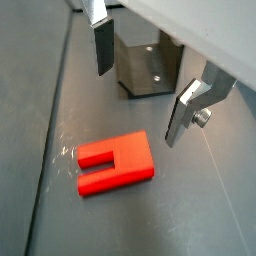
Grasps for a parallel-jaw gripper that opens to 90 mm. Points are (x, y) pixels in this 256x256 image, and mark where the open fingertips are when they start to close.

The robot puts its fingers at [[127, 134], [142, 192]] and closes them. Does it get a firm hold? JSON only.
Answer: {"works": true}

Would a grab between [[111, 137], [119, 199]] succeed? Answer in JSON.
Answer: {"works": true}

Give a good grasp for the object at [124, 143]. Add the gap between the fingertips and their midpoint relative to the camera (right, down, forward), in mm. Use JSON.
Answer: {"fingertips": [[107, 136], [119, 201]], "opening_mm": 80, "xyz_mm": [-17, 40, 224]}

